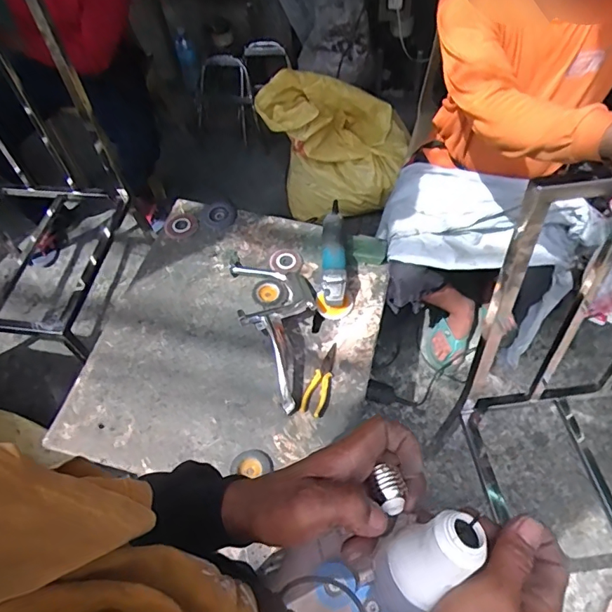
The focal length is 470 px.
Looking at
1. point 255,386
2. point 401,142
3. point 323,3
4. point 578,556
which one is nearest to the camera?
point 255,386

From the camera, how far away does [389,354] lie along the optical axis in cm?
153.5

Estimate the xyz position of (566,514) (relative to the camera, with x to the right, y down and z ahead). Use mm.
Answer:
(701, 561, 1280)

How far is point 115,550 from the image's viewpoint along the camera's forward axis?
8.69 inches

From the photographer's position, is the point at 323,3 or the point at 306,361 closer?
the point at 306,361

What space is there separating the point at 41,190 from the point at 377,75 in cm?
121.3

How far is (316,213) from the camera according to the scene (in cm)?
169.0

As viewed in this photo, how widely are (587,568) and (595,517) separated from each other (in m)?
0.135

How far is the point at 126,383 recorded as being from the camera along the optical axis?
1075mm

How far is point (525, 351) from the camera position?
4.726 ft

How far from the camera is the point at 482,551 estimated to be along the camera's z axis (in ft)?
0.912

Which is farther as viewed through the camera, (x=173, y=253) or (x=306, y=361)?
(x=173, y=253)

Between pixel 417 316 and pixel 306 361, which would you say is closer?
pixel 306 361

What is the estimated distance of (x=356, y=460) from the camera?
0.312 metres

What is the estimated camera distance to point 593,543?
4.069 feet

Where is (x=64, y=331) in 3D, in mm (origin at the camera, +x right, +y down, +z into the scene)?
(-565, 60, 1114)

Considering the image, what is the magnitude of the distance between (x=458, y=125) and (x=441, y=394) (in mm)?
772

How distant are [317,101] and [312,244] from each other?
1.814 ft

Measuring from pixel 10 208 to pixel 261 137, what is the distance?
0.904 meters

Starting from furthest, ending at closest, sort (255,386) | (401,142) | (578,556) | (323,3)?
(401,142) → (323,3) → (578,556) → (255,386)

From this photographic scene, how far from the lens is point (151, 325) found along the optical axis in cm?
115.2

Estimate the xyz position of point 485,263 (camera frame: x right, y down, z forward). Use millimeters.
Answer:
(443, -105, 1173)

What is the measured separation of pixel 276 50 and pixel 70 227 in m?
0.968
